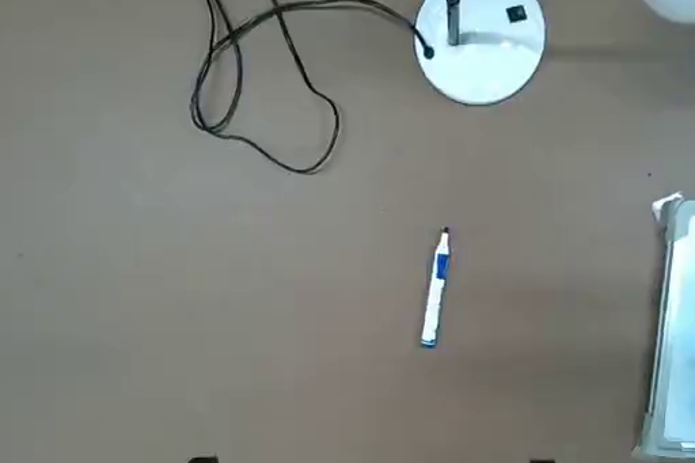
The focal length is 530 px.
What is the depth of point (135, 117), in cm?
58.4
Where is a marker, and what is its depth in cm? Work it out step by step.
Pixel: (444, 254)
Edges: (427, 347), (446, 229)
Apparent size = √((446 − 427)² + (347 − 229)²) = 120 px
Real size ≈ 13.6 cm
Distance from the camera = focal length × real size ÷ apparent size = 530 × 13.6 ÷ 120 = 60.1 cm
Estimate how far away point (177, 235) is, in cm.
59.9
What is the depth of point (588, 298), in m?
0.606
